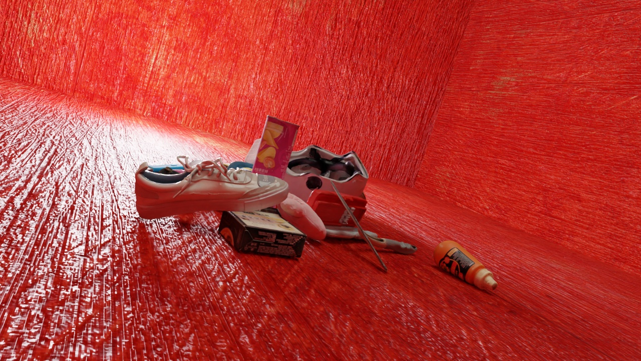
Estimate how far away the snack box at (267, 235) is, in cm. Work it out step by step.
Opposite edges: (218, 227), (306, 237)
Physical span across the line of sight ≈ 14.8 cm
Apparent span = √((306 - 218)² + (237 - 227)²) = 89 px
Focal length ≈ 460 px
Depth = focal length · physical span / apparent span = 460 · 14.8 / 89 = 76.5 cm
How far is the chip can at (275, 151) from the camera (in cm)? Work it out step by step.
Opposite edges: (283, 120), (267, 175)
Physical span across the line of sight ≈ 11.6 cm
Apparent span = √((283 - 267)² + (175 - 120)²) = 57 px
Depth = focal length · physical span / apparent span = 460 · 11.6 / 57 = 93.6 cm
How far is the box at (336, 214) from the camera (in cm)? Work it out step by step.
Opposite edges: (306, 202), (366, 202)
Physical span across the line of sight ≈ 13.4 cm
Apparent span = 366 - 306 = 60 px
Depth = focal length · physical span / apparent span = 460 · 13.4 / 60 = 102.7 cm
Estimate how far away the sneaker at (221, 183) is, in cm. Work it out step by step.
Opposite edges: (134, 193), (285, 181)
Physical span across the line of sight ≈ 24.2 cm
Apparent span = √((285 - 134)² + (193 - 181)²) = 151 px
Depth = focal length · physical span / apparent span = 460 · 24.2 / 151 = 73.7 cm
